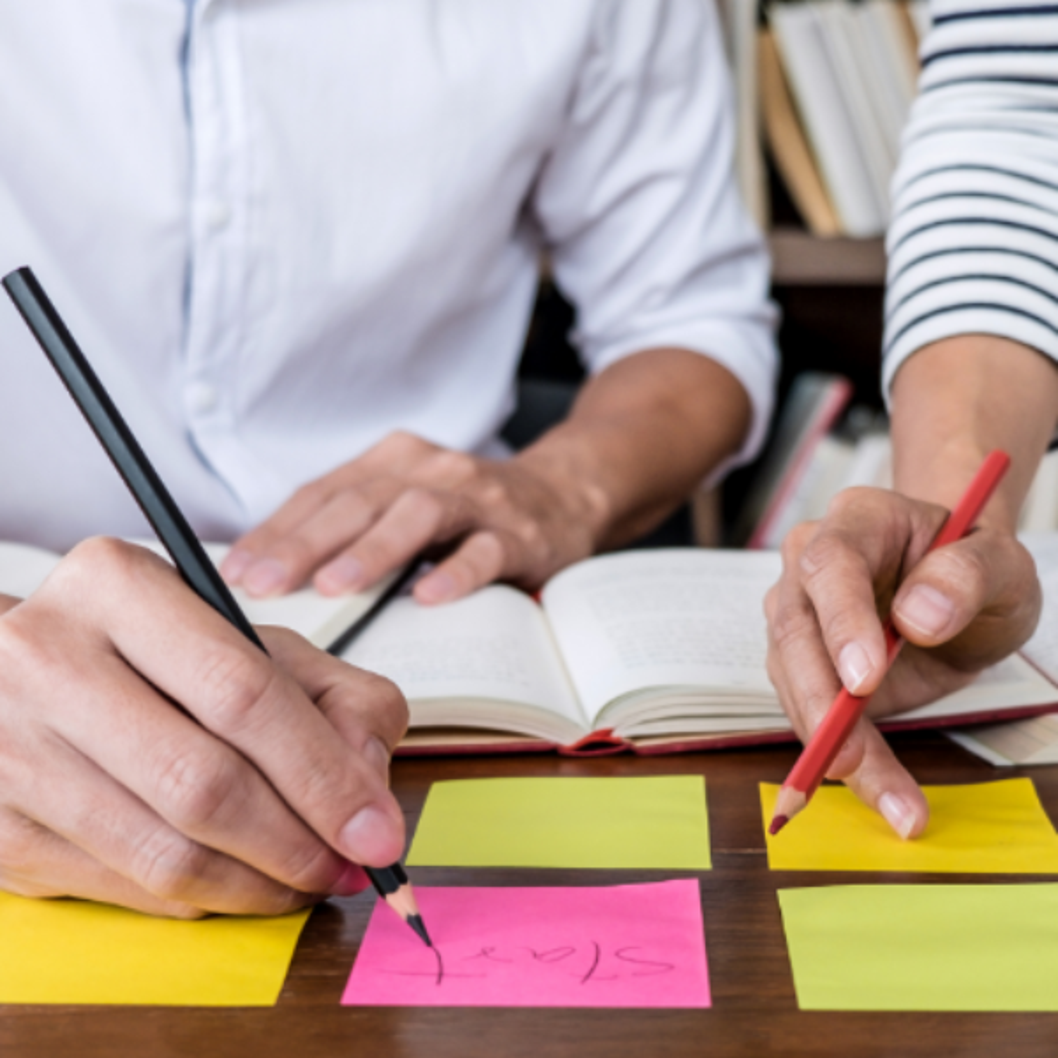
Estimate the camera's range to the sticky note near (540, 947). ~59.3 centimetres
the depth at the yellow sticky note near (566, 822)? ~67.9 centimetres
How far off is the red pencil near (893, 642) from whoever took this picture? ~67.6 centimetres
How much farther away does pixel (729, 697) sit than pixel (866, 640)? ~9.9 centimetres
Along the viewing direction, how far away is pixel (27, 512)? ~98.7 centimetres
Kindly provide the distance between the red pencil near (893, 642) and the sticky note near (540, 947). ~18.3 centimetres
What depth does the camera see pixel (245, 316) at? ~101.0 centimetres
